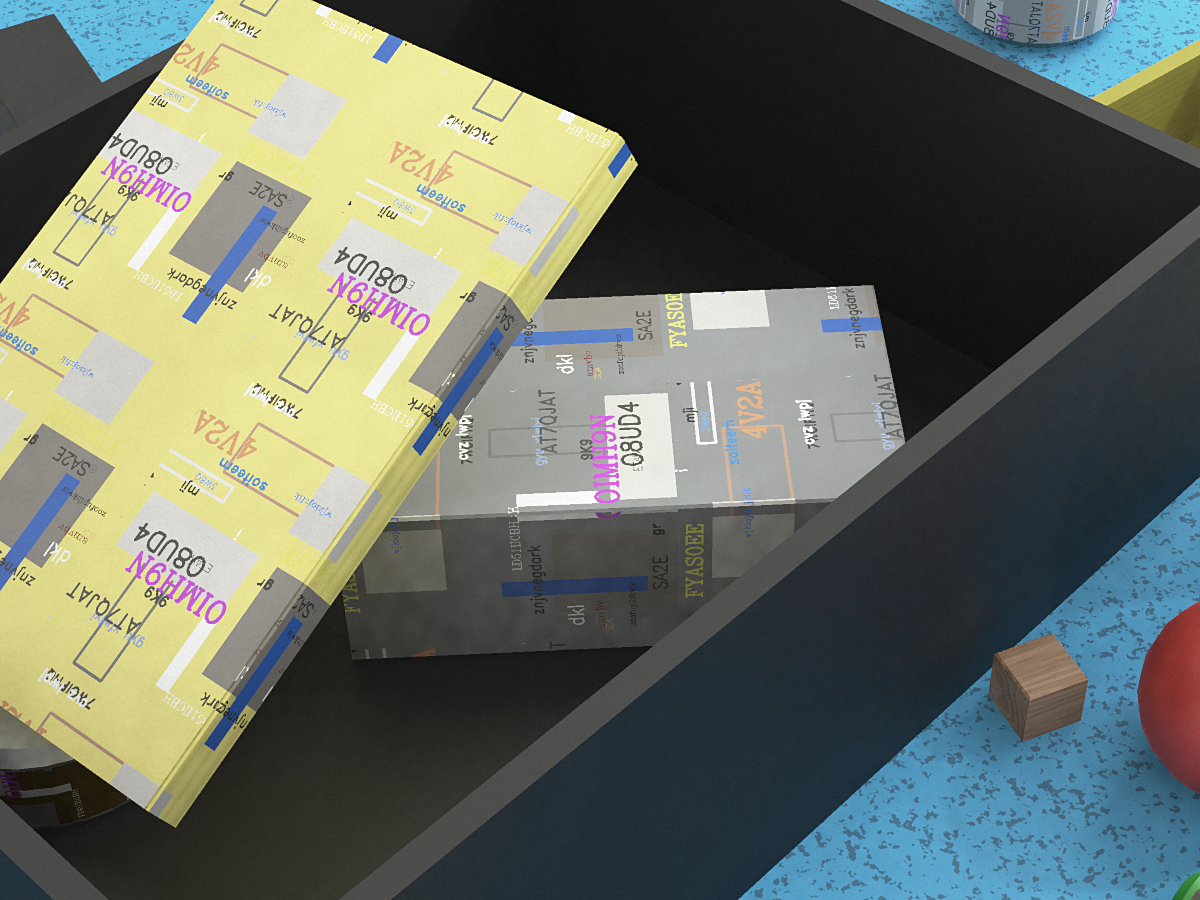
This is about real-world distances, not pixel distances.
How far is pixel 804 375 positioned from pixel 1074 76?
11.39 inches

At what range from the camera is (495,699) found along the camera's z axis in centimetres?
68.7

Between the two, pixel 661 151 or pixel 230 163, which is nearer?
pixel 230 163

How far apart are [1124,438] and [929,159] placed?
127 mm

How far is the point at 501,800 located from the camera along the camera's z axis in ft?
1.681

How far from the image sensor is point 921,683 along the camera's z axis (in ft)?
2.164

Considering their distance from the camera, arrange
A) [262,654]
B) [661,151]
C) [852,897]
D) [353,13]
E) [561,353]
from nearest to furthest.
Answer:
1. [262,654]
2. [852,897]
3. [561,353]
4. [353,13]
5. [661,151]

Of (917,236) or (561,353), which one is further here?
(917,236)

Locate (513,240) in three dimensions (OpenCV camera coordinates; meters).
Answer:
(-0.024, -0.057, 0.620)

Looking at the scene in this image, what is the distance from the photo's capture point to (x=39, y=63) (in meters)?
0.832

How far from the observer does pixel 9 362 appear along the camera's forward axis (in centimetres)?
65.9

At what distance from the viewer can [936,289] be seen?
0.790 metres

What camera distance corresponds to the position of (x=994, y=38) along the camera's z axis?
943mm

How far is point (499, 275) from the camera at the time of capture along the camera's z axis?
61.6 cm

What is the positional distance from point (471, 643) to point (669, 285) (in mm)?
189

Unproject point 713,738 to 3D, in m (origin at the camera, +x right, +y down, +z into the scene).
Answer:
(0.029, 0.073, 0.574)

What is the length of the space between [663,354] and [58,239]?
18.6 centimetres
